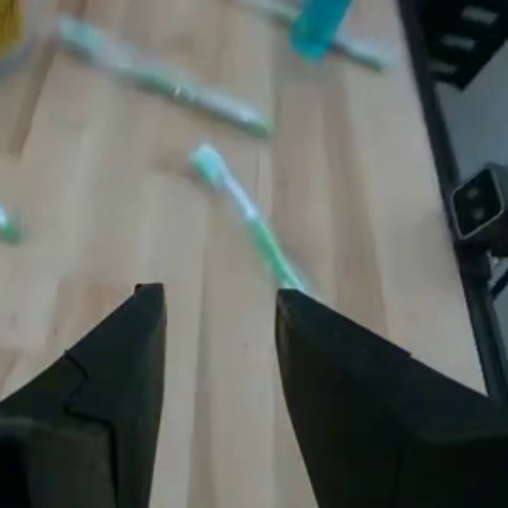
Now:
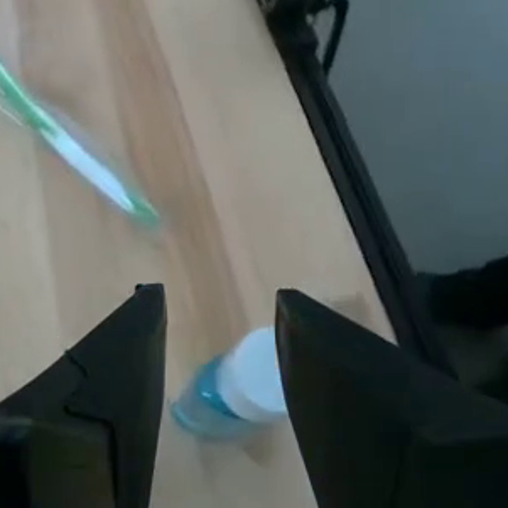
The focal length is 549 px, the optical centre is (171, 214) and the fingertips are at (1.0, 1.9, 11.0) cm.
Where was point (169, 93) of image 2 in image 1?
[374, 279]
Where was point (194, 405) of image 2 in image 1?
out of view
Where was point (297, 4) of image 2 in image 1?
[484, 244]
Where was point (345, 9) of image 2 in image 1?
out of view
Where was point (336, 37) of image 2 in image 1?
out of view
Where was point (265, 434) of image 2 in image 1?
out of view
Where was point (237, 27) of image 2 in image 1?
[431, 243]
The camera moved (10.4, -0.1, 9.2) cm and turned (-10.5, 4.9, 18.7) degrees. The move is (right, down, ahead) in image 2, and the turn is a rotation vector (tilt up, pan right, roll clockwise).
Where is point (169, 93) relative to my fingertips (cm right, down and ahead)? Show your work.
In image 1: (374, 279)
Lens distortion: small
With the camera's turn undone = (374, 279) rotated by (10.5, -4.9, -18.7) degrees = (317, 120)
Parallax in x = 317 − 169 = 148 px
Pixels from centre = 317 − 171 = 146 px
Depth = (focal length × move right − pixels from centre × move ahead) / parallax = (549 × 10.4 − 146 × 9.2) / 148 = (5709.6 − 1343.2) / 148 = 4366.4 / 148 = 29.5 cm
Right of the camera = (x − centre x) × depth / focal length = (169 − 171) × 29.5 / 549 = -0.1 cm
Down from the camera = (y − centre y) × depth / focal length = (93 − 214) × 29.5 / 549 = -6.5 cm
Offset = (right, down, depth) − fingertips = (-0.1, -6.5, 29.5) − (1.0, 1.9, 11.0) = (-1.1, -8.4, 18.5) cm
Between the fingers? no
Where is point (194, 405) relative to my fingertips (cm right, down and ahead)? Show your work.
In image 1: out of view, so can't triangulate
Depth by eye ≈ 19.3 cm
Right of the camera = (x − centre x) × depth / focal length = (194 − 171) × 19.3 / 549 = 0.8 cm
Down from the camera = (y − centre y) × depth / focal length = (405 − 214) × 19.3 / 549 = 6.7 cm
Offset = (right, down, depth) − fingertips = (0.8, 6.7, 19.3) − (1.0, 1.9, 11.0) = (-0.2, 4.8, 8.3) cm
Between the fingers? no
